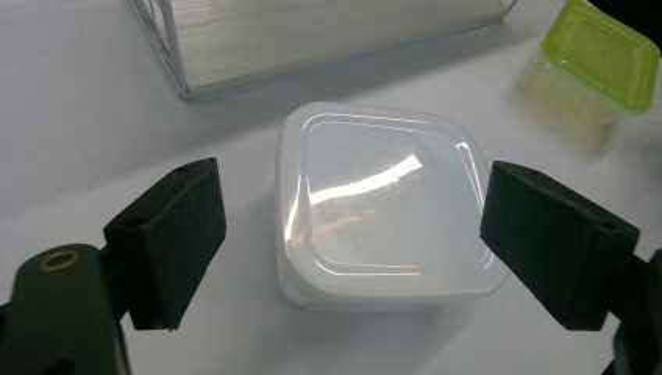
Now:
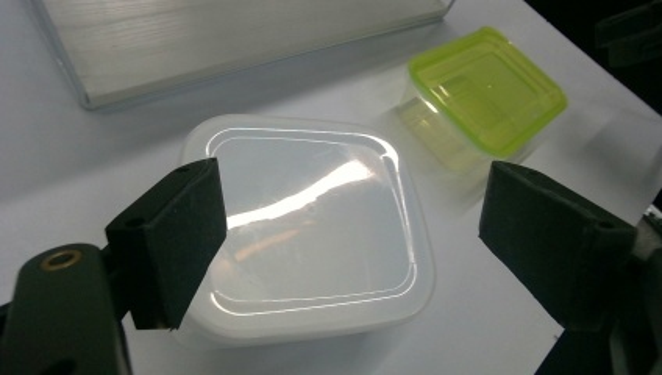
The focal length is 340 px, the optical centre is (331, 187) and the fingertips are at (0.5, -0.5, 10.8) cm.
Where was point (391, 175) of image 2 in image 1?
[466, 162]
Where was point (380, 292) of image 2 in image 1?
[460, 266]
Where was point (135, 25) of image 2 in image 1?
[224, 26]
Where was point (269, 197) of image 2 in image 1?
[358, 175]
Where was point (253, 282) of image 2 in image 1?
[348, 248]
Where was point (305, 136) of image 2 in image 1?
[386, 123]
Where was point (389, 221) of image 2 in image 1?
[466, 203]
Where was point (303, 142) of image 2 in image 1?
[385, 129]
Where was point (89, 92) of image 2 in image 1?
[189, 84]
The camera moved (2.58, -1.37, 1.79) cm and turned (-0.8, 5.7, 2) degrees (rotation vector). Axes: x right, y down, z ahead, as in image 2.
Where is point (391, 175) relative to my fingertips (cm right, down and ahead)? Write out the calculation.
In image 1: (466, 162)
Lens distortion: small
Without the rotation = (466, 162) rotated by (0.8, -5.7, -2) degrees = (427, 154)
Shift in x = 427 - 391 = 36 px
Pixels from centre = 427 - 331 = 96 px
Depth = (focal length * move right - pixels from centre * move ahead) / shift = (340 * 2.58 - 96 * 1.79) / 36 = (877.2 - 171.84) / 36 = 705.36 / 36 = 19.6 cm
Right of the camera = (x - centre x) * depth / focal length = (391 - 331) * 19.6 / 340 = 3.5 cm
Down from the camera = (y - centre y) * depth / focal length = (175 - 187) * 19.6 / 340 = -0.7 cm
Offset = (right, down, depth) - fingertips = (3.5, -0.7, 19.6) - (0.5, -0.5, 10.8) = (3.0, -0.2, 8.8) cm
Between the fingers? no
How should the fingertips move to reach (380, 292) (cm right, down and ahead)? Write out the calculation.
In image 1: (460, 266)
Lens distortion: small
Without the rotation = (460, 266) rotated by (0.8, -5.7, -2) degrees = (425, 255)
Shift in x = 425 - 380 = 45 px
Pixels from centre = 425 - 331 = 94 px
Depth = (focal length * move right - pixels from centre * move ahead) / shift = (340 * 2.58 - 94 * 1.79) / 45 = (877.2 - 168.26) / 45 = 708.94 / 45 = 15.8 cm
Right of the camera = (x - centre x) * depth / focal length = (380 - 331) * 15.8 / 340 = 2.3 cm
Down from the camera = (y - centre y) * depth / focal length = (292 - 187) * 15.8 / 340 = 4.9 cm
Offset = (right, down, depth) - fingertips = (2.3, 4.9, 15.8) - (0.5, -0.5, 10.8) = (1.8, 5.4, 5.0) cm
Between the fingers? no
